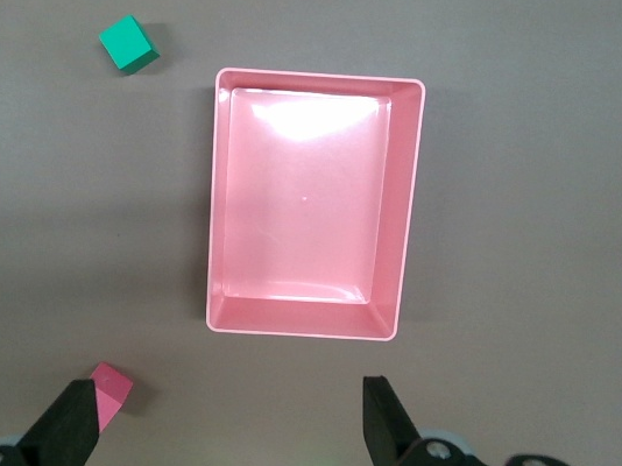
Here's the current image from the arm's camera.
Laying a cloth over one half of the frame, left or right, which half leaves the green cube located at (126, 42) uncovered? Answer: right
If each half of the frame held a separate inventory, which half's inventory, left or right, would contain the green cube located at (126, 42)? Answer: left
